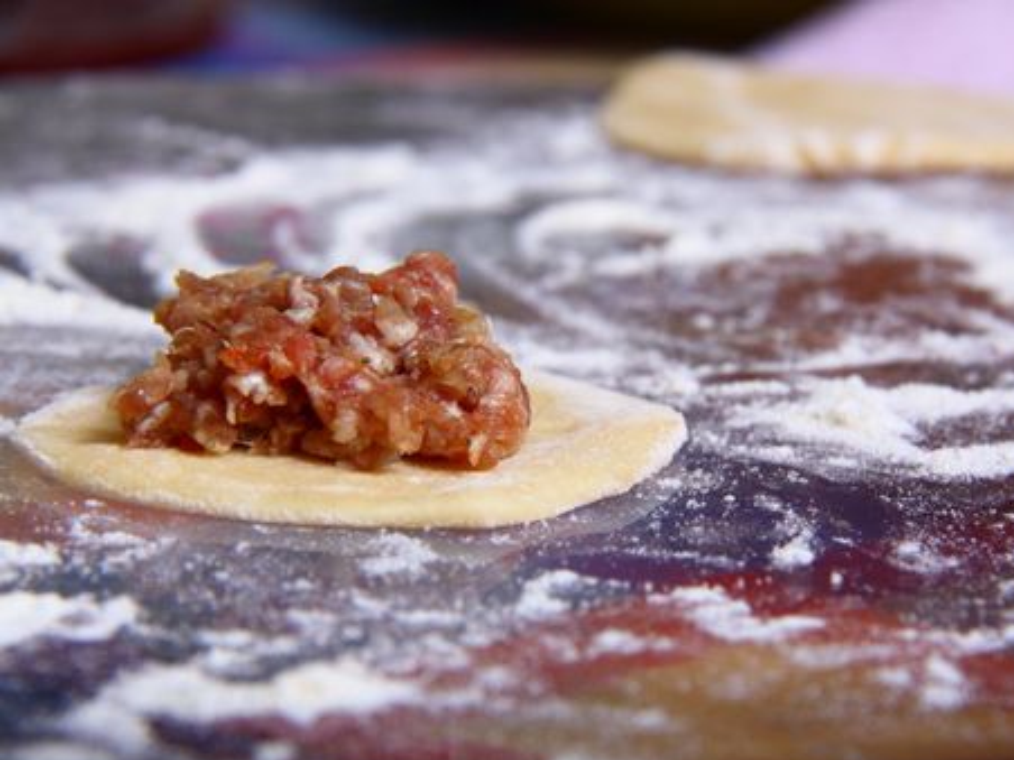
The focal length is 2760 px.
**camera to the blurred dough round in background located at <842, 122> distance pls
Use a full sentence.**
Measured from the camera, the blurred dough round in background located at <842, 122> is 526 mm away.

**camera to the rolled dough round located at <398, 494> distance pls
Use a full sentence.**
Measured from the camera, the rolled dough round located at <398, 494> is 324 mm away.

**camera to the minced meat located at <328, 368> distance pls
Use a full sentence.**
Measured from the camera, the minced meat located at <328, 368> is 329 mm away.

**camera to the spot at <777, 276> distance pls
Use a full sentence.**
Measured from the camera, the spot at <777, 276> is 435 mm away.

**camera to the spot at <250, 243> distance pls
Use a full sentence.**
Measured from the camera, the spot at <250, 243> is 449 mm away.

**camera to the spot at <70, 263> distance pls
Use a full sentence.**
Measured from the camera, the spot at <70, 263> is 428 mm away.

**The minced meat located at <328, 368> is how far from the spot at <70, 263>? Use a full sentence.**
Measured point to point, the spot at <70, 263> and the minced meat located at <328, 368> are 112 mm apart.

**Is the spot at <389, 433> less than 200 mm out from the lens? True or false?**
False.

